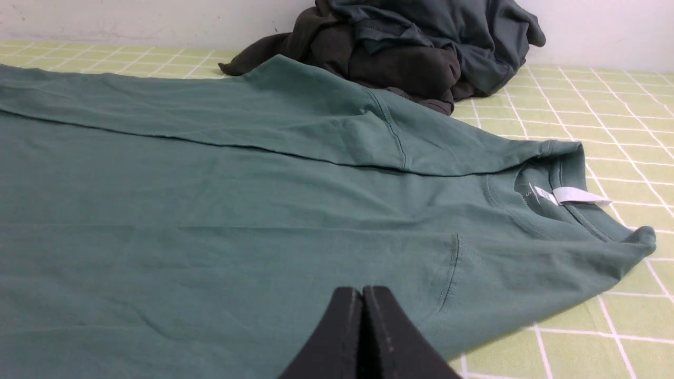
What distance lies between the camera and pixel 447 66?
0.535 metres

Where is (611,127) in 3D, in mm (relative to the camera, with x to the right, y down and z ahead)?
(295, -79, 535)

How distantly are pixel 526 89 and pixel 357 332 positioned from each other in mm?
603

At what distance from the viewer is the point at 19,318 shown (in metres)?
0.299

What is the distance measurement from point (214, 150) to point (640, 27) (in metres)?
0.587

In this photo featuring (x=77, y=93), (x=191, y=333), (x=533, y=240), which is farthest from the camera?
(x=77, y=93)

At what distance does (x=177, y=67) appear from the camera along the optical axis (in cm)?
65.3

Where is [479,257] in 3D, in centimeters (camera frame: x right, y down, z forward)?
(9.7, 4.3, 34.9)

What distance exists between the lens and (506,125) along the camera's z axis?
0.537 meters

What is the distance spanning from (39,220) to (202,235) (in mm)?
136

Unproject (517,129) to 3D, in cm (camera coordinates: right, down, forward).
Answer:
(18.9, -7.6, 53.0)

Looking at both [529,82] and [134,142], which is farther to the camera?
[529,82]

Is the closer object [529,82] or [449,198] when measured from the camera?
[449,198]

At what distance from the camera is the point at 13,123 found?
1.686 feet

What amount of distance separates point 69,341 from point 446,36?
1.563 feet

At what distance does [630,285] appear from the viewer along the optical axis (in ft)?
1.091

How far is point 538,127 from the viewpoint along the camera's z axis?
53.2 cm

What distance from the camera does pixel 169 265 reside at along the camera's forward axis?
1.107 ft

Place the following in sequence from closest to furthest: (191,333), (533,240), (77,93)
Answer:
1. (191,333)
2. (533,240)
3. (77,93)

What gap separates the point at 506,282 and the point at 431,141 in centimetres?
20.2

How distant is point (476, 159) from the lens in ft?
1.536

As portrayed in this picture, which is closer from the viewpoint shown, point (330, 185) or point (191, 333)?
point (191, 333)

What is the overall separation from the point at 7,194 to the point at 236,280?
9.25 inches
